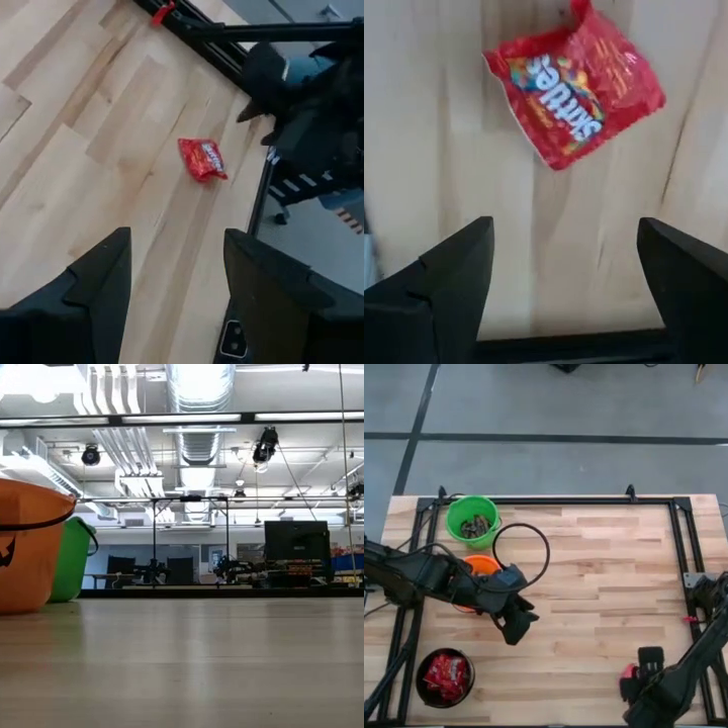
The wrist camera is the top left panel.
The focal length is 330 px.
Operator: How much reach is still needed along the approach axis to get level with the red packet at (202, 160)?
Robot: That'd be 38.6 cm.
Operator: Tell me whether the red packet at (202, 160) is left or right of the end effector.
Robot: I'd say right.
